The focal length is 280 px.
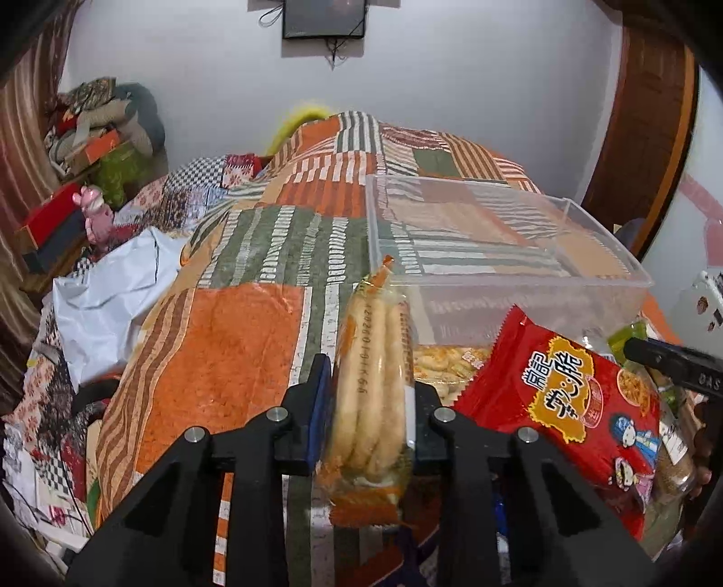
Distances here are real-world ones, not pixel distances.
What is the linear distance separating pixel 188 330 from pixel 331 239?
0.167 m

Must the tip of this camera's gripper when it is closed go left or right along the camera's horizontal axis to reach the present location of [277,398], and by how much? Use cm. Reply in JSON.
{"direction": "left", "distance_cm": 5.4}

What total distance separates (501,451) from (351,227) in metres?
0.270

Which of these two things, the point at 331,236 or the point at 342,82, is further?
the point at 342,82

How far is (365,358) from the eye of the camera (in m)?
0.094

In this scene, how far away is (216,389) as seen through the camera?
16.4 cm

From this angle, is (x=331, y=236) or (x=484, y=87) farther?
(x=484, y=87)

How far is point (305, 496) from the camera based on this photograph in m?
0.113

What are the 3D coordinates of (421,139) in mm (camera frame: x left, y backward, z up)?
(-158, -650, 407)

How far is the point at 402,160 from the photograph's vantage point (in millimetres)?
551

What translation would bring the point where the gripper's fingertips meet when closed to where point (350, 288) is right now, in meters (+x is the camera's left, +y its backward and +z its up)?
(0.010, -0.108, 0.038)

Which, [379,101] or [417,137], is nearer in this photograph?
[417,137]

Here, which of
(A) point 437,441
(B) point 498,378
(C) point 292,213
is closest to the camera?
(A) point 437,441

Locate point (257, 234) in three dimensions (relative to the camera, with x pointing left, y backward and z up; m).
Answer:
(0.113, -0.280, 0.062)

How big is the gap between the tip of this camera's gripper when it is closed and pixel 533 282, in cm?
11.2

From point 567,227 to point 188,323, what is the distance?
0.428 m

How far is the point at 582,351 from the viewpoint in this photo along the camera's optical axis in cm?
10.6

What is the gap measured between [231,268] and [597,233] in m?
0.384

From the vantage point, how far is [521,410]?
0.269ft

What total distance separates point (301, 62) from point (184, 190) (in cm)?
90.7

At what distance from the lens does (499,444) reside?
64 millimetres

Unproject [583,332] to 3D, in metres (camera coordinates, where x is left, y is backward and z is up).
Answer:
(-0.139, -0.132, -0.025)

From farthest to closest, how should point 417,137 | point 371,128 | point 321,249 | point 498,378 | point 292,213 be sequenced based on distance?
point 417,137, point 371,128, point 292,213, point 321,249, point 498,378

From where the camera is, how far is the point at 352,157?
1.665 feet

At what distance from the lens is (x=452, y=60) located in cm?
105.8

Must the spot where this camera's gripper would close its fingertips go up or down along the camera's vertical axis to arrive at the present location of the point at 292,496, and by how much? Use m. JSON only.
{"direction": "down", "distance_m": 0.072}

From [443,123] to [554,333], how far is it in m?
1.628
